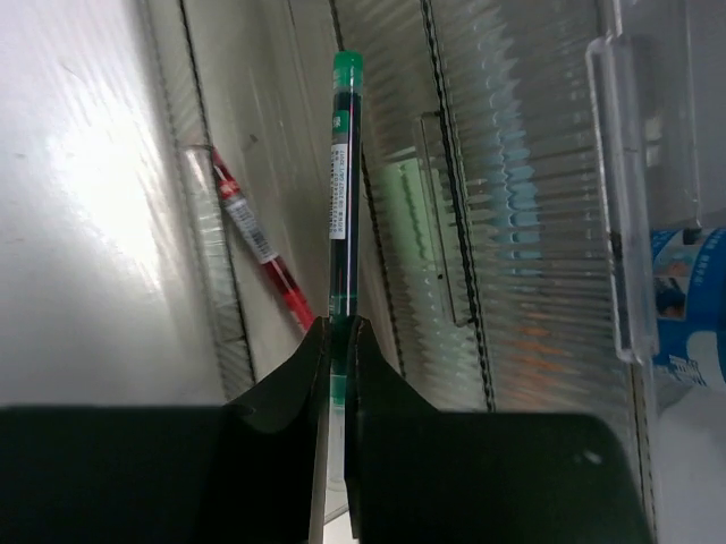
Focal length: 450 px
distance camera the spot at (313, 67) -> The range from the camera to the spot at (313, 67) is 226 mm.
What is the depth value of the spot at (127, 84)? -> The camera sees the spot at (127, 84) at a depth of 183 mm.
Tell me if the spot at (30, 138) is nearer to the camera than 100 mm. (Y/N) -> N
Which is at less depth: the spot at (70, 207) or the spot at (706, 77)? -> Comparing how far the spot at (70, 207) and the spot at (706, 77) are from the camera, the nearer is the spot at (70, 207).
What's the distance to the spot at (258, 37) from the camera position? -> From where the picture was taken, the spot at (258, 37) is about 211 mm away.
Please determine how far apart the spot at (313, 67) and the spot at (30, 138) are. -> Measured in 3D, the distance from the spot at (313, 67) to the spot at (30, 138) is 129 mm.
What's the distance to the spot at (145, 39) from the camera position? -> The spot at (145, 39) is at a depth of 186 mm.
